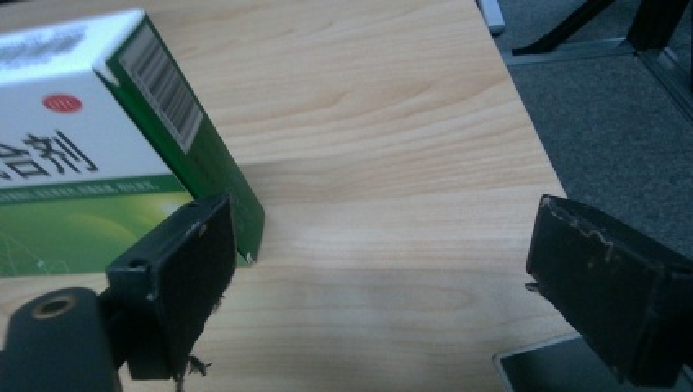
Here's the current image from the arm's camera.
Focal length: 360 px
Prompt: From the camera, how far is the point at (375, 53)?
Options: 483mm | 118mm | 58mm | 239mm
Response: 239mm

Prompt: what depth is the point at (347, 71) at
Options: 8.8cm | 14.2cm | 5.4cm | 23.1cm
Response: 23.1cm

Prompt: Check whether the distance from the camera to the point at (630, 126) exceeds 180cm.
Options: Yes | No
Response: No

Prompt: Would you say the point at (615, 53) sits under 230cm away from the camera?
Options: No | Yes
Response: Yes

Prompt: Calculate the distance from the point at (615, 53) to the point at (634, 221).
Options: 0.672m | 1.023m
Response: 0.672m

